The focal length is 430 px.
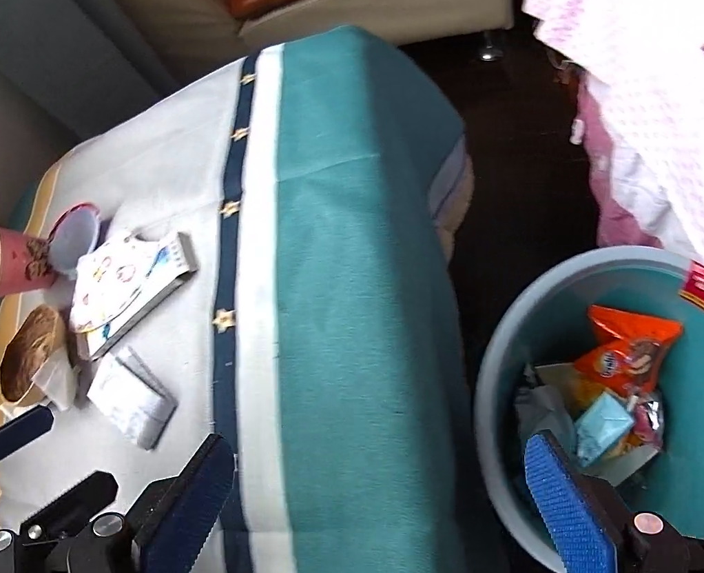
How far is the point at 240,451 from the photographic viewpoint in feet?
0.738

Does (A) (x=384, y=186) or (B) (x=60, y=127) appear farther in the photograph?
(B) (x=60, y=127)

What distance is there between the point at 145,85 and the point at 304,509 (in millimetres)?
928

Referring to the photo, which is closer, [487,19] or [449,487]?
[449,487]

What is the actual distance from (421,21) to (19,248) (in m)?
0.911

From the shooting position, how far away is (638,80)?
0.294m

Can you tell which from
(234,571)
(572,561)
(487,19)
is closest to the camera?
(572,561)

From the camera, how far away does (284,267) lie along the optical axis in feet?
0.881

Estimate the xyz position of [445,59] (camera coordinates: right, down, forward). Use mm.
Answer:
(253, -655, 1069)

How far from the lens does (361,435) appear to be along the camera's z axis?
208 millimetres

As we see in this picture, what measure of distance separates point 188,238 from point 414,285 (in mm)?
179

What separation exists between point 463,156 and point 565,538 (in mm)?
495

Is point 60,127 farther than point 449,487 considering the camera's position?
Yes

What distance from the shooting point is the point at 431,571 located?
171mm

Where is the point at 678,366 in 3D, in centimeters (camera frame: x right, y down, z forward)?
(30.1, 6.7, 30.1)

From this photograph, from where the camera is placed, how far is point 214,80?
41.7 centimetres

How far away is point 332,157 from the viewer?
298 millimetres

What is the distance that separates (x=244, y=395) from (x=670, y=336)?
327mm

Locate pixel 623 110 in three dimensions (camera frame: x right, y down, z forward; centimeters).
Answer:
(26.2, -18.2, 33.0)

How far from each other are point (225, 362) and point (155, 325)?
79mm

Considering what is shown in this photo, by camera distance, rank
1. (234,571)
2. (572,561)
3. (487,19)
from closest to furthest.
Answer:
1. (572,561)
2. (234,571)
3. (487,19)

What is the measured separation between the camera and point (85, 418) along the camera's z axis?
0.915 ft

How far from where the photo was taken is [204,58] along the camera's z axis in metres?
0.884
